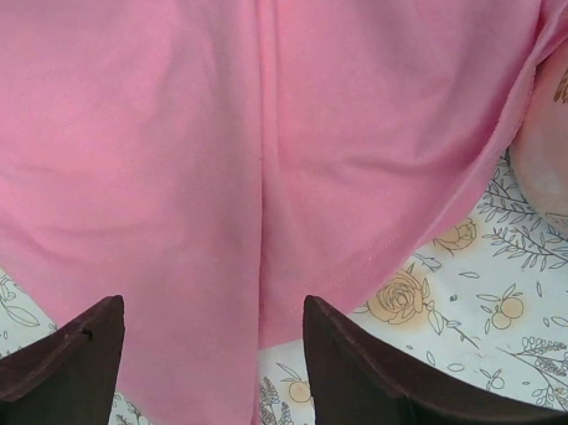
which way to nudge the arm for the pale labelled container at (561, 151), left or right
Right
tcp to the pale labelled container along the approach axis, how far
~2.1 inches
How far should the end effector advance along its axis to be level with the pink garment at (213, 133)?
~4.0 inches
